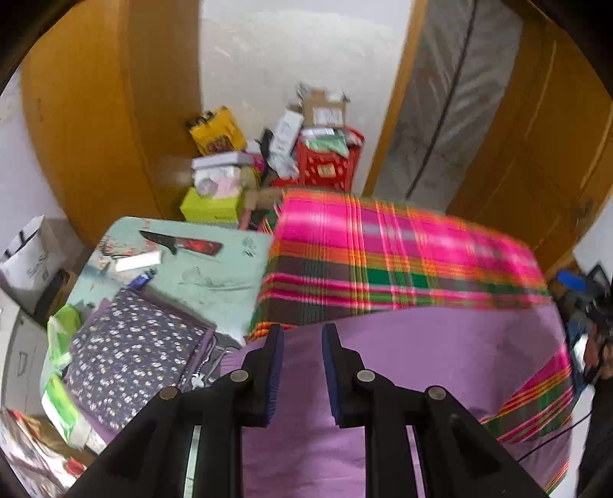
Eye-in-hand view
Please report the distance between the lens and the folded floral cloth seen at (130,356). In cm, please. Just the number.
27.7
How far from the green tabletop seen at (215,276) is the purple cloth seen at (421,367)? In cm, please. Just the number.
41.3
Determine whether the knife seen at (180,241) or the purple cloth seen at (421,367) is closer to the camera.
purple cloth
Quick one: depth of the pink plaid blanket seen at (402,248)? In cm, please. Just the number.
40.1
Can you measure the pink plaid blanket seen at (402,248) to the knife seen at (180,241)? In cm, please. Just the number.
48.1
